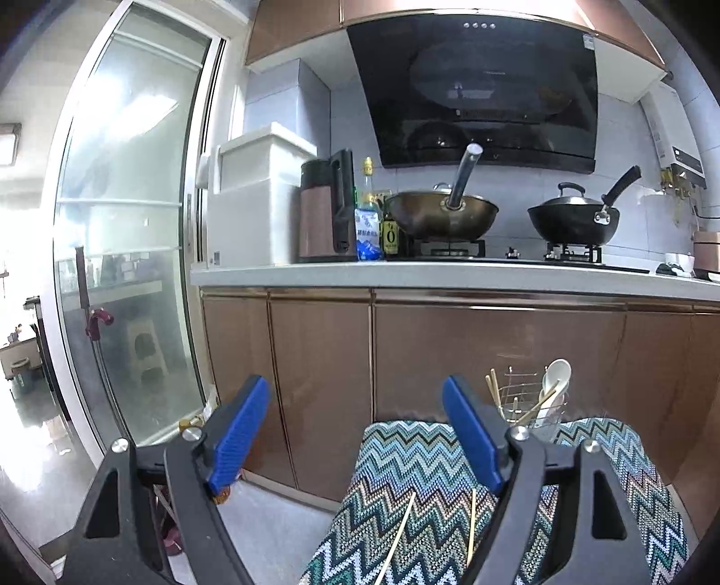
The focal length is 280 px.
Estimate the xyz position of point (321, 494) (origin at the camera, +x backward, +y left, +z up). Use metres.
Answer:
(-0.720, 0.111, -0.607)

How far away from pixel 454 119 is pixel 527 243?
537 mm

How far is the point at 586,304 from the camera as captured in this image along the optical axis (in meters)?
0.400

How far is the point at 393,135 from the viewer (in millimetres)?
882

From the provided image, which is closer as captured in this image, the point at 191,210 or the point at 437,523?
the point at 437,523

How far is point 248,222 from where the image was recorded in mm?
624

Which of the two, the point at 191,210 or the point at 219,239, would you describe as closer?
the point at 219,239

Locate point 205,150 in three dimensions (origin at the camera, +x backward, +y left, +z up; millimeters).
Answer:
(-847, 592, 596)

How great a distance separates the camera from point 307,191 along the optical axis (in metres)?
0.611

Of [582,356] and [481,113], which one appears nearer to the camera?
[582,356]

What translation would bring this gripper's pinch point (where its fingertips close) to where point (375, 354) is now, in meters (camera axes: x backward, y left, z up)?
(-0.439, -0.039, -0.072)

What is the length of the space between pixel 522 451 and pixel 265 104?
46.34 inches

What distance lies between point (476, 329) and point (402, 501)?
1.093ft

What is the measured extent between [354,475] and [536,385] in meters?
0.396

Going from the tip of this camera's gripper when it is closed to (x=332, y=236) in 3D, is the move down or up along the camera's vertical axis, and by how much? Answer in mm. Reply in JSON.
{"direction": "up", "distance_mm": 183}

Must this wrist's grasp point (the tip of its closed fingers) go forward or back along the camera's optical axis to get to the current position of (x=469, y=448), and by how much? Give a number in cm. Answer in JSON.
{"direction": "back", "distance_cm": 4.9}

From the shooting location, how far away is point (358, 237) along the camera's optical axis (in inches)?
29.89

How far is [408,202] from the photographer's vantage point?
66.4cm

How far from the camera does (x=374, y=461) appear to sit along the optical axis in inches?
16.61

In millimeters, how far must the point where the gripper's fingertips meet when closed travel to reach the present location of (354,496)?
333

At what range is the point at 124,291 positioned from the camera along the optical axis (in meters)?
0.648

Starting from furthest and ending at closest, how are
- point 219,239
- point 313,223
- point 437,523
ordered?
1. point 219,239
2. point 313,223
3. point 437,523

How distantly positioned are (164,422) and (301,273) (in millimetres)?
811

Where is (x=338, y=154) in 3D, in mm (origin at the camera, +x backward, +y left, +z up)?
(-553, 41, 331)

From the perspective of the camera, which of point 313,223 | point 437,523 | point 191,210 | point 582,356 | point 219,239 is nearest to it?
point 437,523

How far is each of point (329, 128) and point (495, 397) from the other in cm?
120.0

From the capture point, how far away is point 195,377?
93.1 centimetres
